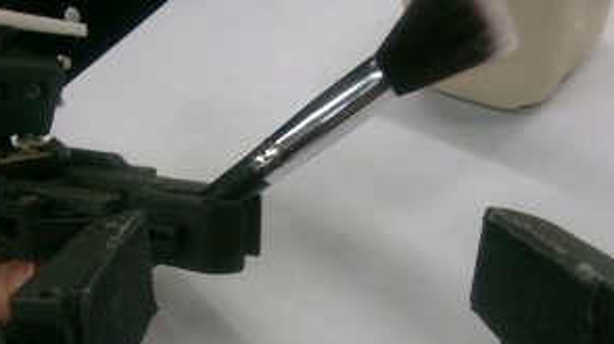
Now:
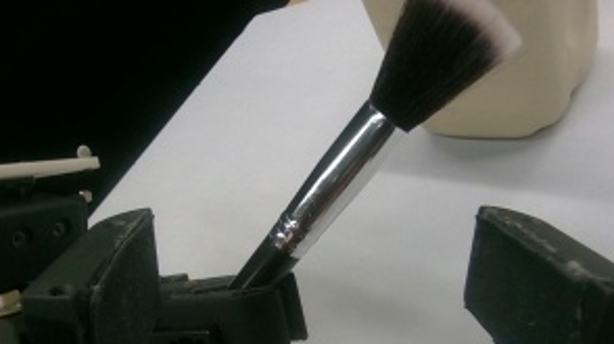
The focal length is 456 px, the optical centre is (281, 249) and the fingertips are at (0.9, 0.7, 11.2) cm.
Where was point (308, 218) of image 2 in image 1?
[290, 150]
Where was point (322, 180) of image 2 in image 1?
[311, 119]
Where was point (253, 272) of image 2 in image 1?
[226, 185]
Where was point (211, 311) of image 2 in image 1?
[180, 212]
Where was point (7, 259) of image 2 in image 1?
out of view
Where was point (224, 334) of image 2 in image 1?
[188, 236]
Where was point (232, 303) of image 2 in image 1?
[201, 209]
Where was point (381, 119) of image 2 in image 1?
[379, 78]
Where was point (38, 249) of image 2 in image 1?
[10, 107]
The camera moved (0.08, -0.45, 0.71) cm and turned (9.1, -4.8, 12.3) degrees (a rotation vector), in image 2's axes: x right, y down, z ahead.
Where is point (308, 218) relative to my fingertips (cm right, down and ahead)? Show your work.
Same point in image 1: (290, 150)
Lens distortion: small
With the camera's turn undone = (290, 150) rotated by (-9.1, 4.8, -12.3) degrees = (314, 219)
Disparity in x = 314 - 308 = 6 px, too small to triangulate
Estimated depth: about 12.4 cm
Right of the camera = (x - centre x) * depth / focal length = (308 - 281) * 12.4 / 456 = 0.7 cm
Down from the camera = (y - centre y) * depth / focal length = (218 - 249) * 12.4 / 456 = -0.8 cm
Offset = (right, down, depth) - fingertips = (0.7, -0.8, 12.4) - (0.9, 0.7, 11.2) = (-0.2, -1.5, 1.2) cm
If I closed now, would that point be between the fingertips? no
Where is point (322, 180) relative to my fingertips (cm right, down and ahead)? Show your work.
Same point in image 1: (311, 119)
Lens distortion: too large to triangulate
Estimated depth: about 12.0 cm
Right of the camera = (x - centre x) * depth / focal length = (322 - 281) * 12.0 / 456 = 1.1 cm
Down from the camera = (y - centre y) * depth / focal length = (180 - 249) * 12.0 / 456 = -1.8 cm
Offset = (right, down, depth) - fingertips = (1.1, -1.8, 12.0) - (0.9, 0.7, 11.2) = (0.2, -2.5, 0.8) cm
If I closed now, would that point be between the fingertips? no
